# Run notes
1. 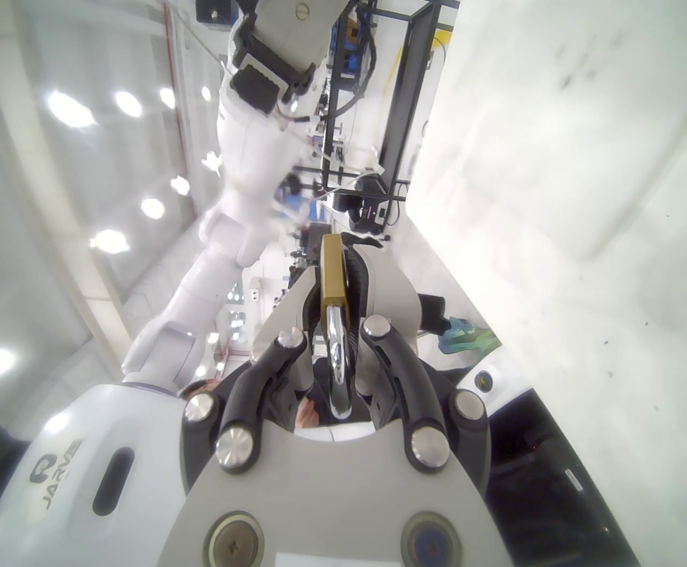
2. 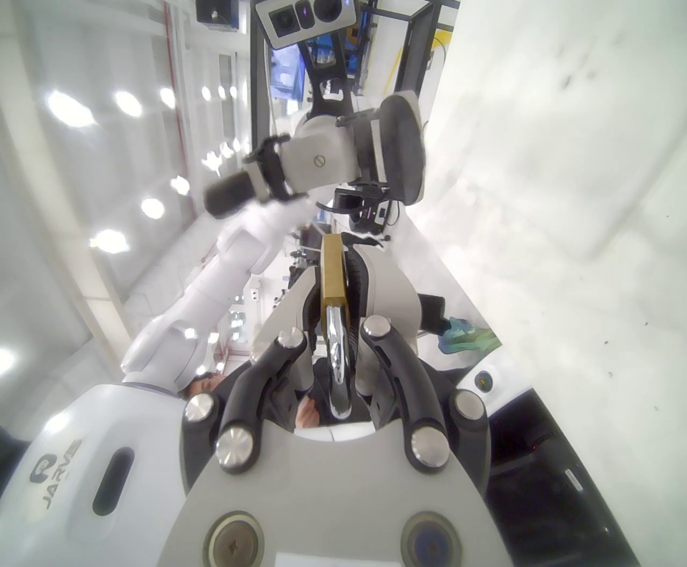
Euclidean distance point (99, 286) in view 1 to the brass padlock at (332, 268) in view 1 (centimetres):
480
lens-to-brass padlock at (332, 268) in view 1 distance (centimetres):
11
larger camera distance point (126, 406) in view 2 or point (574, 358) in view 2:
point (126, 406) in view 2
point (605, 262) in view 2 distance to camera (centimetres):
17
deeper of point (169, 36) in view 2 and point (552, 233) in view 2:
point (169, 36) in view 2
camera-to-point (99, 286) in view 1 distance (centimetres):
352
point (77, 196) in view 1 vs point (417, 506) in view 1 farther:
point (77, 196) in view 1
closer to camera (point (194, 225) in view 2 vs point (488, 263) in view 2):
point (488, 263) in view 2
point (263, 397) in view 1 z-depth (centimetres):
7
